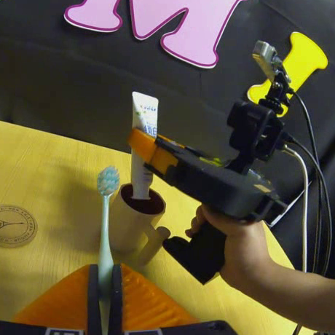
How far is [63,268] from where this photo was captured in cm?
26.6

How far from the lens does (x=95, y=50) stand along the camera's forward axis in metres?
0.429

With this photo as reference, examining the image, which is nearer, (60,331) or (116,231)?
(60,331)

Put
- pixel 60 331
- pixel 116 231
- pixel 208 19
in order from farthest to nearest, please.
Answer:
pixel 208 19 → pixel 116 231 → pixel 60 331

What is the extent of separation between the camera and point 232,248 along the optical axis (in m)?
0.213

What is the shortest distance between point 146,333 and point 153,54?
0.545m

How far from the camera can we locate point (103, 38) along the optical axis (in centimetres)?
41.4

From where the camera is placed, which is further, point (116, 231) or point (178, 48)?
point (178, 48)

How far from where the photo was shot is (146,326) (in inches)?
2.91

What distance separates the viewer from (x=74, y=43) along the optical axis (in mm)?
403

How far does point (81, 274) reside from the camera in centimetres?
11.5

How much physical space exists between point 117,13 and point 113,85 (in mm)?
193

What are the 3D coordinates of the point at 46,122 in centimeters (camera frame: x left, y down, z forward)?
(30.2, -13.2, 52.3)

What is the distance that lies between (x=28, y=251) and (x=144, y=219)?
0.172m

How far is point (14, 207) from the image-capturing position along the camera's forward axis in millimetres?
310

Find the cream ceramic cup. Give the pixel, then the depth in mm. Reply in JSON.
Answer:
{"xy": [137, 223], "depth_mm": 315}

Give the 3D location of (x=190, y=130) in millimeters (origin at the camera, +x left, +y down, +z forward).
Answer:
(-67, -115, 643)

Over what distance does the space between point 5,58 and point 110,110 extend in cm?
29.4

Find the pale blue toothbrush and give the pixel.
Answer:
(106, 212)
